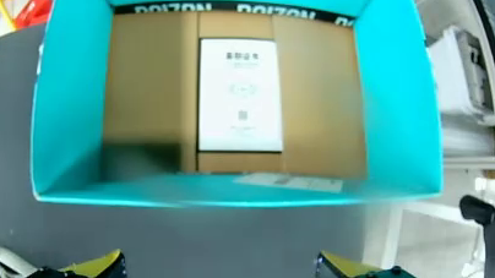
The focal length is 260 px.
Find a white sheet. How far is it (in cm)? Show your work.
Position in the image: (239, 94)
Endpoints: (198, 94), (279, 95)
Size in the image = √((279 - 198)² + (95 - 94)²) = 81 px
Actual size ≈ 11.2 cm
Distance = focal length × actual size / size in the image = 260 × 11.2 / 81 = 36.0 cm
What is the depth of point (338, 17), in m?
0.323
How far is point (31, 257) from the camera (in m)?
0.346
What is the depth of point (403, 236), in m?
0.355
